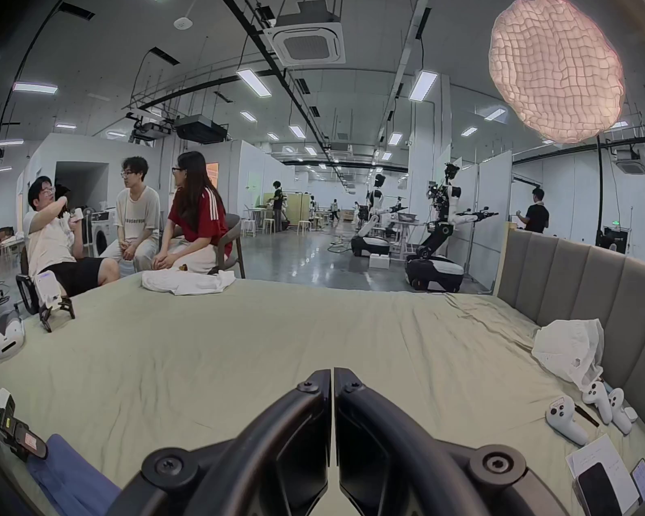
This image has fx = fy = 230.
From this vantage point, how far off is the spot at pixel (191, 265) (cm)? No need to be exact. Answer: 121 cm
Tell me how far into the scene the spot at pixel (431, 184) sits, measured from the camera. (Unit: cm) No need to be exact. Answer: 519 cm
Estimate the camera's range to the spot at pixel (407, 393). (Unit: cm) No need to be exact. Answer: 39 cm
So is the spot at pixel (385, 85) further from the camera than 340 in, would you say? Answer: nope
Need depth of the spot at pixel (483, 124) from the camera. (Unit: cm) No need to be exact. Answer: 513 cm
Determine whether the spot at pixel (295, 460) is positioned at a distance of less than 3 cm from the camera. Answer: nope
